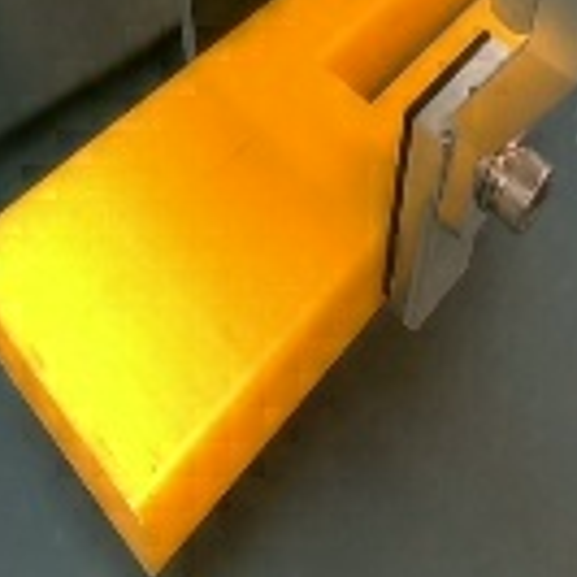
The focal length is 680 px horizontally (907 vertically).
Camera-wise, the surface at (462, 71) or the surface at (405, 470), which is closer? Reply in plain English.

Of the surface at (462, 71) and the surface at (405, 470), the camera is closer to the surface at (462, 71).

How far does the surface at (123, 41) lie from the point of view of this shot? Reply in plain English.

Along the camera's viewing axis, the surface at (123, 41) is 8.3 inches out.

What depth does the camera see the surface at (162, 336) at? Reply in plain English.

The distance between the lens and the surface at (162, 336) is 4.8 inches.

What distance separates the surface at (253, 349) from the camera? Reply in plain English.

The estimated depth of the surface at (253, 349) from the camera is 4.8 inches.

